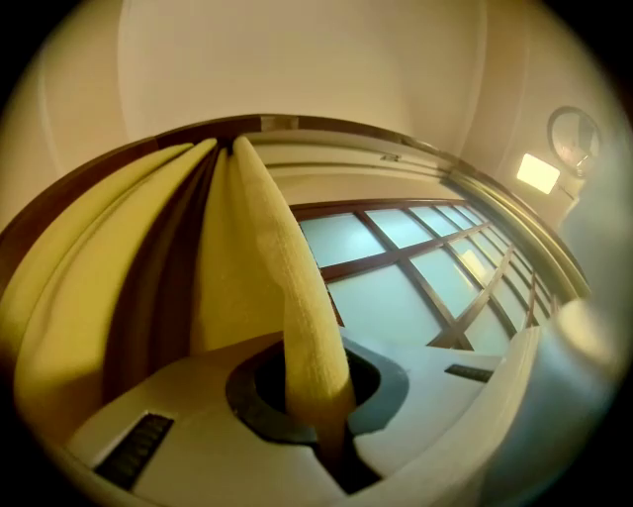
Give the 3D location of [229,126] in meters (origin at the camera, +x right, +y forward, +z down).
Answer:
(-0.269, 0.357, -0.395)

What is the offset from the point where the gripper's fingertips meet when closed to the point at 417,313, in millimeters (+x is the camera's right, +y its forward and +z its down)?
(243, 193, 101)

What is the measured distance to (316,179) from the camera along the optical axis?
822 millimetres

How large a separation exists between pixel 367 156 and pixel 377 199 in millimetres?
413

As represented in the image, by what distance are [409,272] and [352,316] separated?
0.230 meters

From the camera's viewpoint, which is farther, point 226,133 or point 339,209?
point 339,209

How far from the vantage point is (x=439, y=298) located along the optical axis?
33.1 centimetres

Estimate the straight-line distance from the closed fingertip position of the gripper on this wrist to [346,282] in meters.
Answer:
0.259

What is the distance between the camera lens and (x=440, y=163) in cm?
107.0

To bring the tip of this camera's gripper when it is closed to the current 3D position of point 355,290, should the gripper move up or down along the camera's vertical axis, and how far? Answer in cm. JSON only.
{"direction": "down", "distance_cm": 4.5}

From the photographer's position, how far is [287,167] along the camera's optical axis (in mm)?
786

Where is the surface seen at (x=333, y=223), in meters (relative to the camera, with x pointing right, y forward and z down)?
(0.070, 0.526, -0.095)

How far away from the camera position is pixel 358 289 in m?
0.346

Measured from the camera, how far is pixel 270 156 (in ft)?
2.348

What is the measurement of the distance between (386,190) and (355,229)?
0.490 meters

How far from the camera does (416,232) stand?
542mm

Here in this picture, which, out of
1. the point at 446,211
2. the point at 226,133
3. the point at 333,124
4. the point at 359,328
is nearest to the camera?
the point at 359,328

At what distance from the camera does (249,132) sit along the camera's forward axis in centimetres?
39.8

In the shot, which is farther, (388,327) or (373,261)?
(373,261)

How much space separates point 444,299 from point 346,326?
0.990ft

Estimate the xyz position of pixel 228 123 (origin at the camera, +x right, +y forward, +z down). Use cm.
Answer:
(-27.0, 35.0, -40.2)

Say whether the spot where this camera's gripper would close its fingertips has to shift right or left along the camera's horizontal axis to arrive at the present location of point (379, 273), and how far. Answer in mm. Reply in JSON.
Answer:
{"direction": "right", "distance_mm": 168}

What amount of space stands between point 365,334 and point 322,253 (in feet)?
0.756

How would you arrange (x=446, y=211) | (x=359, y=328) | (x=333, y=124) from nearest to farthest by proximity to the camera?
1. (x=359, y=328)
2. (x=333, y=124)
3. (x=446, y=211)

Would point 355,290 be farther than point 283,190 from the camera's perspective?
No

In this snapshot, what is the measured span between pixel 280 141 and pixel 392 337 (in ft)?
3.022

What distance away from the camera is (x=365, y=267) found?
393 mm
